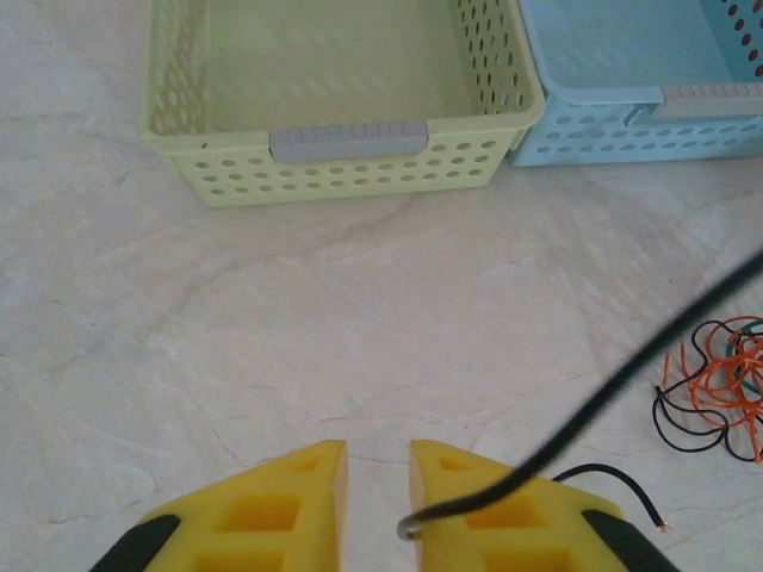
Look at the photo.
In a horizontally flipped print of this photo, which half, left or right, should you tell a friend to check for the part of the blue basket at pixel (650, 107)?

Left

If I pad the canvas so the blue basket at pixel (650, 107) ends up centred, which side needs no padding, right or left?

Left

